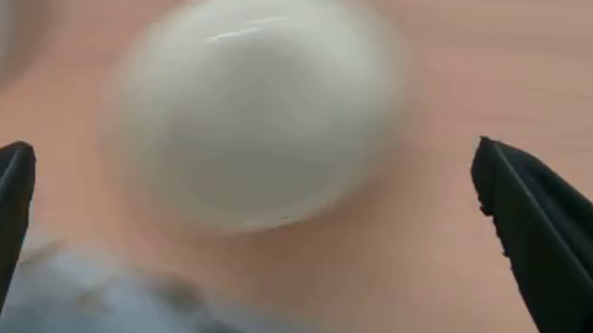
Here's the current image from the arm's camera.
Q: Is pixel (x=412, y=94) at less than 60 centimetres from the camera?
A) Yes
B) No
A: A
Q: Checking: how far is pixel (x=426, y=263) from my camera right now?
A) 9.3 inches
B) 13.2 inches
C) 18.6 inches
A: A
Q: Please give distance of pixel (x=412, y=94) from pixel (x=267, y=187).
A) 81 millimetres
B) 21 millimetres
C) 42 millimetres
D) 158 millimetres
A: A
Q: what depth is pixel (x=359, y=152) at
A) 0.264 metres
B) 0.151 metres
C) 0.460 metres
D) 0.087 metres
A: A
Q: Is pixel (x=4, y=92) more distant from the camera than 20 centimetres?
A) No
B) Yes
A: B
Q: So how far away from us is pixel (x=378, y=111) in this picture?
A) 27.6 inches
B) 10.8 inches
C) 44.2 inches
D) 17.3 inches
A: B
